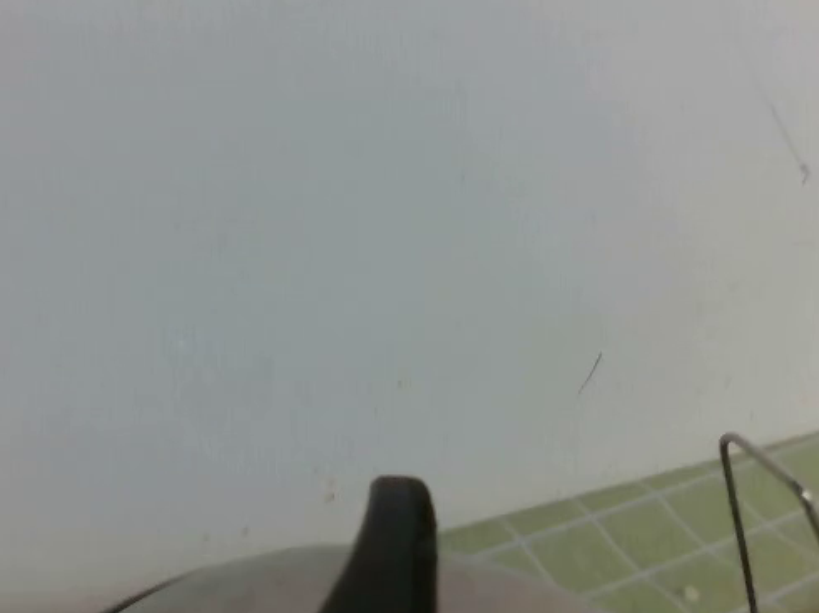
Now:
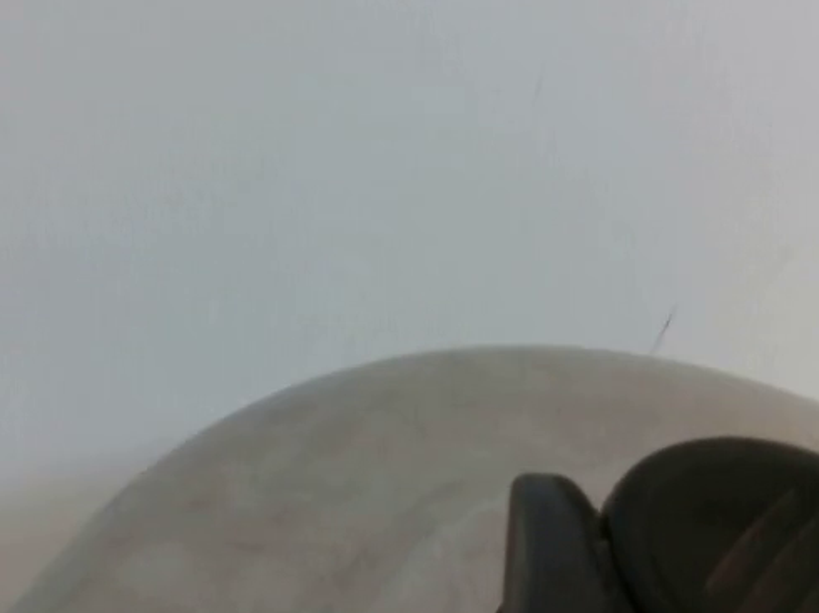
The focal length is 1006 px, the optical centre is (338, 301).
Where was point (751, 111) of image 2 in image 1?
[646, 229]
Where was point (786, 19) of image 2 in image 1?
[670, 154]
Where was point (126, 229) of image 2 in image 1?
[107, 326]
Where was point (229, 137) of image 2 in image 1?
[196, 251]
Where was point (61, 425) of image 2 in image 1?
[45, 495]
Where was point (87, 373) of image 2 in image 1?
[70, 450]
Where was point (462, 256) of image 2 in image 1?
[398, 350]
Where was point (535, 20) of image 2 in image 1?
[454, 156]
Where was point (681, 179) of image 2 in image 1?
[588, 286]
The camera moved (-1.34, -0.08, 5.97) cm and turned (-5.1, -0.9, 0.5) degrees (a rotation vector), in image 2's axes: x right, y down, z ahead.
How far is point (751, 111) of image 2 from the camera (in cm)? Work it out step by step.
Same point in image 1: (646, 229)
Lens distortion: small
Corrected for the turn = (646, 229) rotated by (5.1, 0.9, -0.5) degrees = (666, 135)
Parallax in x = 666 - 751 = -85 px
Pixels from centre = 666 - 338 = 328 px
Depth = (focal length * move right - pixels from centre * move ahead) / parallax = (1006 * (-1.34) - 328 * 5.97) / (-85) = (-1348.04 - 1958.16) / (-85) = -3306.2 / (-85) = 38.9 cm
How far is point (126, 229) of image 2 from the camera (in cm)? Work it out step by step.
Same point in image 1: (107, 326)
Lens distortion: small
Corrected for the turn = (107, 326) rotated by (5.1, 0.9, -0.5) degrees = (123, 238)
Parallax in y = 238 - 229 = 9 px, too small to triangulate
Estimated depth ≈ 31.7 cm
